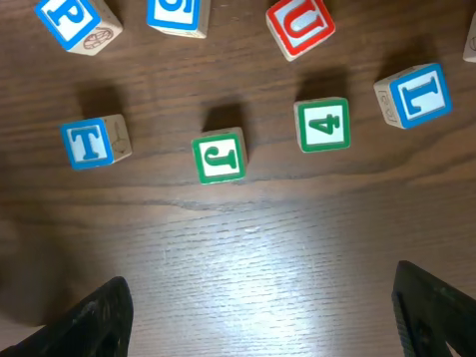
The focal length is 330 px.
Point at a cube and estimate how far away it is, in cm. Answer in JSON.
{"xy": [411, 93], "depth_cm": 18.7}
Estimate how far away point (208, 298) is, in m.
0.27
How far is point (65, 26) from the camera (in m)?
0.19
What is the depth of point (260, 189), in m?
0.24
